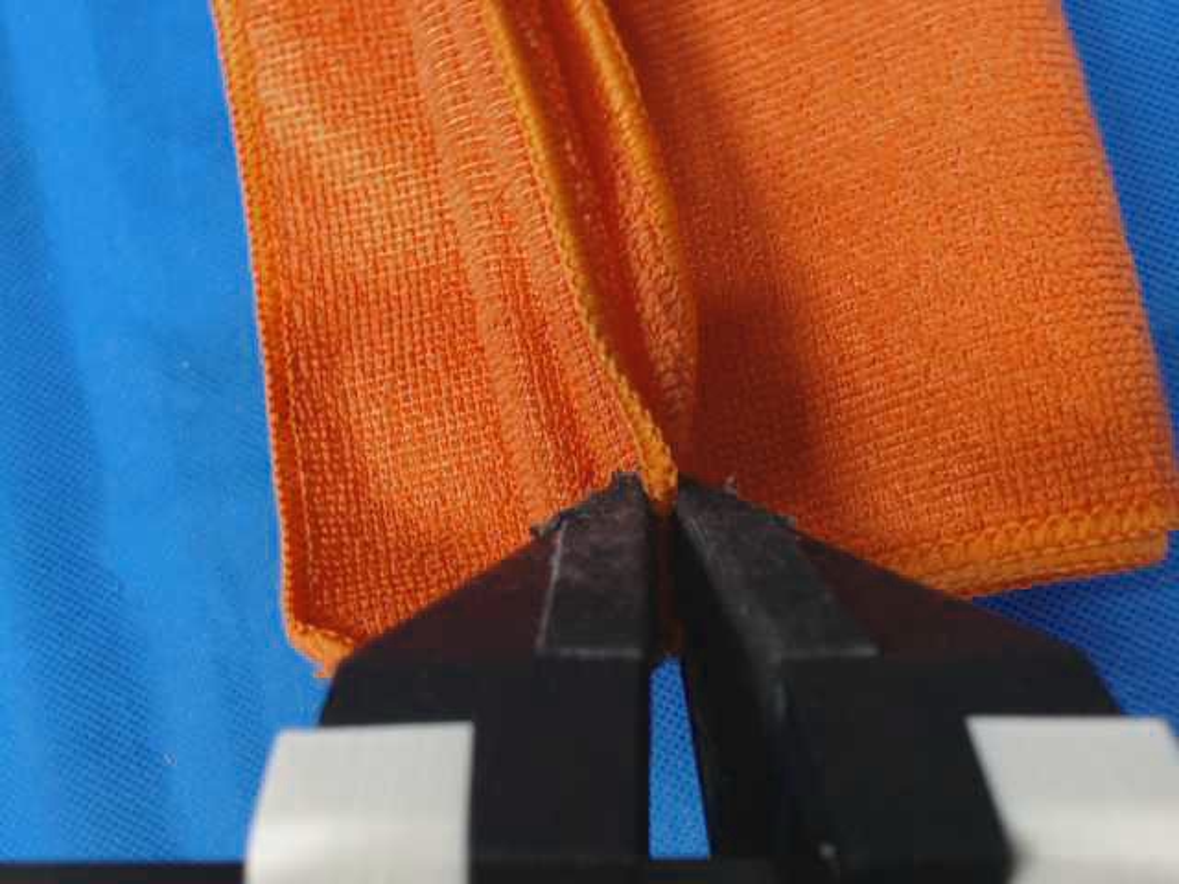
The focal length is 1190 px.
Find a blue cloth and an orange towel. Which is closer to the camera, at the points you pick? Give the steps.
Blue cloth: at (153, 680), depth ≈ 21.8 cm
Orange towel: at (793, 249), depth ≈ 18.1 cm
Comparison: 18.1 < 21.8
Closer: orange towel
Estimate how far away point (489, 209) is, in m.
0.180
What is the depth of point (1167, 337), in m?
0.194
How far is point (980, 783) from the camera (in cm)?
7.6
